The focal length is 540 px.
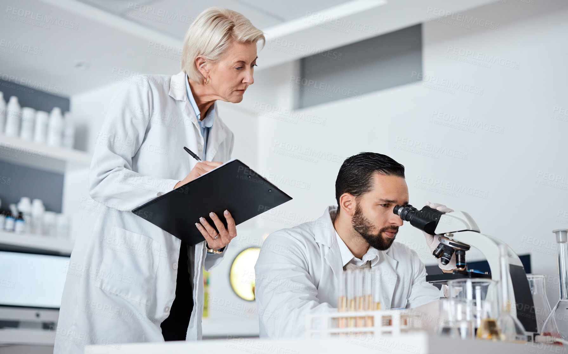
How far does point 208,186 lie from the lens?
4.44 feet

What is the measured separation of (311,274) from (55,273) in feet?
7.34

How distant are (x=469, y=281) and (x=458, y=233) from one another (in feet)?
0.86

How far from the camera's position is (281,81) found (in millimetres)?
4496

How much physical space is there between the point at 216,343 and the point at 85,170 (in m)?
2.98

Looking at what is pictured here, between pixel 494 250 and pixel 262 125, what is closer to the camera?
pixel 494 250

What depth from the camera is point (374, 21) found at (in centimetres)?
320

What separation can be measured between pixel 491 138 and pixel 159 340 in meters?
2.48

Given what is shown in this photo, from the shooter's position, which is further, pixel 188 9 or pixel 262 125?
pixel 262 125

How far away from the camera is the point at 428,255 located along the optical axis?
11.2ft

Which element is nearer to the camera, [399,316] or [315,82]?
[399,316]

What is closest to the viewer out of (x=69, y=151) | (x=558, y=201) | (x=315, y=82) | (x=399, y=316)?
(x=399, y=316)

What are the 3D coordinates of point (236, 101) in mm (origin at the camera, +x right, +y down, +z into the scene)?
(-159, -251, 1806)

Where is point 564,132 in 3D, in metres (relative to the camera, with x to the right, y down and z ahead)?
(1.54, -0.25, 2.96)

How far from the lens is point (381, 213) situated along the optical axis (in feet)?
5.78

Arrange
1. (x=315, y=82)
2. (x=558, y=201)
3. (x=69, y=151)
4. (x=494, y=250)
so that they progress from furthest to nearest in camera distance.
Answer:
(x=315, y=82) → (x=69, y=151) → (x=558, y=201) → (x=494, y=250)

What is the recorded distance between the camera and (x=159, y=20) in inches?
126

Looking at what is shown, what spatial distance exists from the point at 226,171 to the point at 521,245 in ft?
7.53

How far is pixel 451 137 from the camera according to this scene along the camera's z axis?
3.42 m

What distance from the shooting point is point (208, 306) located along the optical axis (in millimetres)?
3955

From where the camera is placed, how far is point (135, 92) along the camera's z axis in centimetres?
158

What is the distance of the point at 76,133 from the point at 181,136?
244 centimetres

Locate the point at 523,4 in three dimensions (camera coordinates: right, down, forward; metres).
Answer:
(1.42, -1.02, 3.21)
